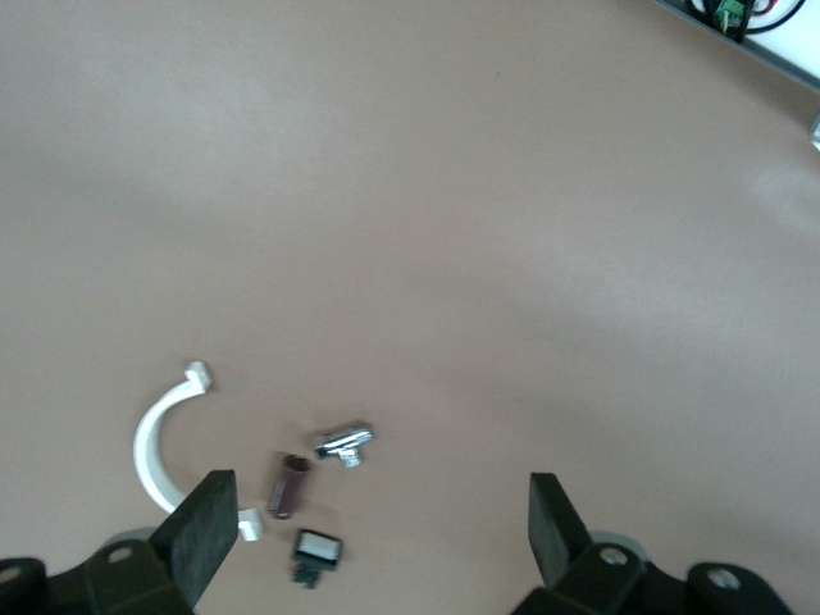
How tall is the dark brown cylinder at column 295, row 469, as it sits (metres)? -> 0.027 m
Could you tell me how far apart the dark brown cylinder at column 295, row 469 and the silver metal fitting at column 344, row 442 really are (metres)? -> 0.058 m
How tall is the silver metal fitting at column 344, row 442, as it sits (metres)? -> 0.020 m
